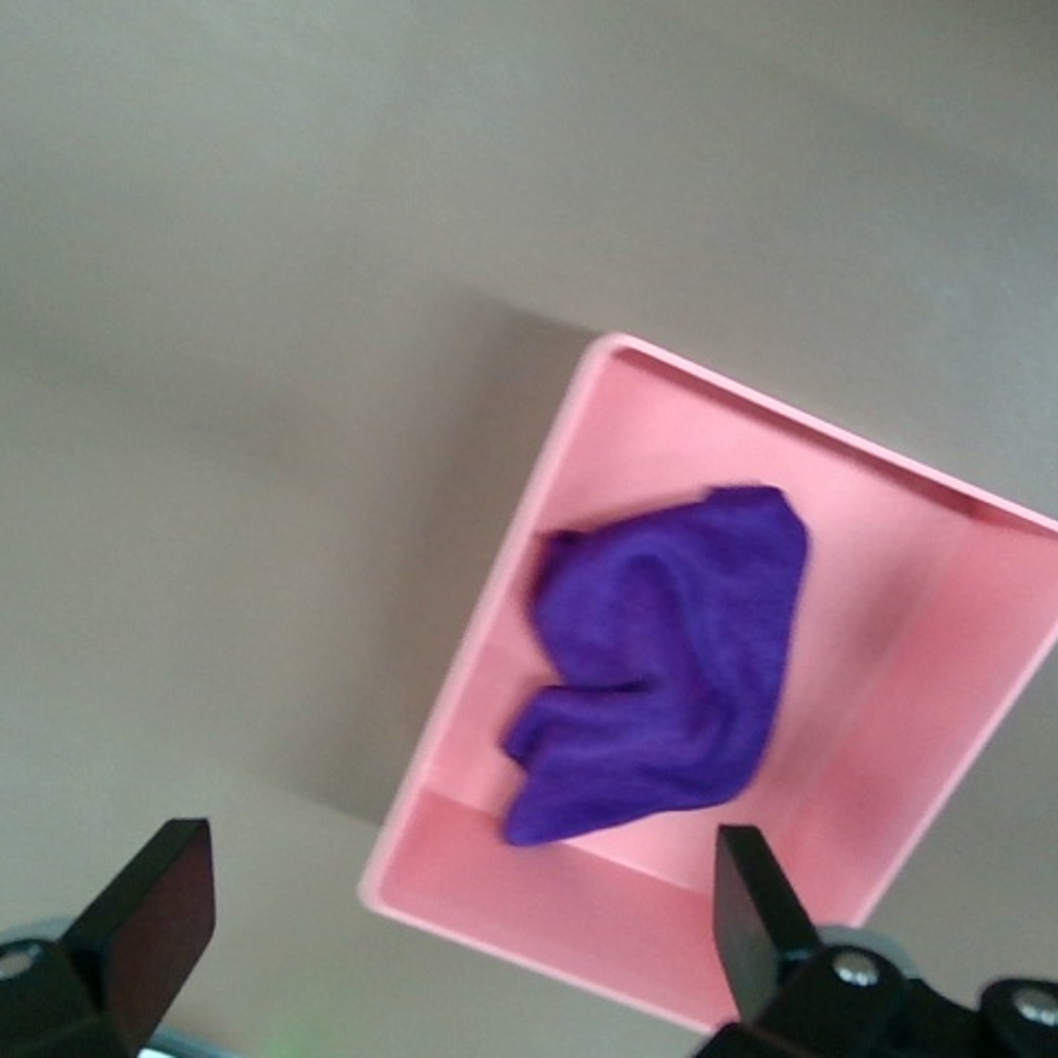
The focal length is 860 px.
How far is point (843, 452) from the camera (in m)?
0.457
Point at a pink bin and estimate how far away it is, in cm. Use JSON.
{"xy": [880, 730], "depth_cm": 47.3}
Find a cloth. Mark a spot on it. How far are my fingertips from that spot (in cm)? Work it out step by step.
Where the fingertips would meet: at (474, 843), depth ≈ 16.4 cm
Cloth: at (666, 662), depth ≈ 46.0 cm
Forward = object depth − fingertip depth = 46.0 − 16.4 = 29.6 cm
Right of the fingertips ≈ 8.4 cm
Down from the fingertips ≈ 1.0 cm
Distance = √(forward² + right² + down²) = √(29.6² + 8.4² + 1.0²) = 30.8 cm
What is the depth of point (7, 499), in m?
0.494
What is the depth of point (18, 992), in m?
0.100
